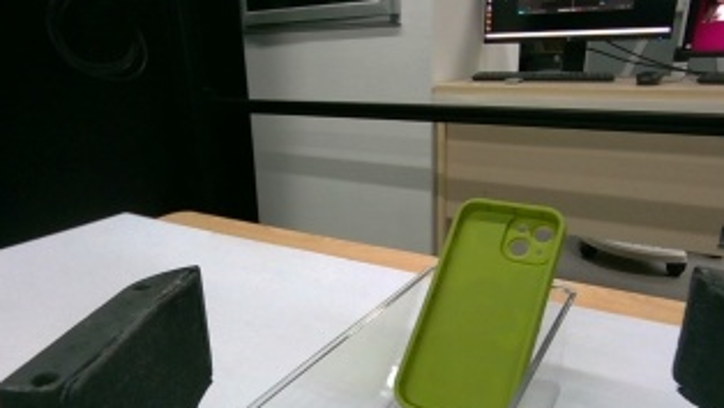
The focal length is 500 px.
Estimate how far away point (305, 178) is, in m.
1.863
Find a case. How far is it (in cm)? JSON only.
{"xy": [480, 314], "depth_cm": 32.0}
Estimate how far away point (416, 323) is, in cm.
32.5
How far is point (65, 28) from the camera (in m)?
1.359
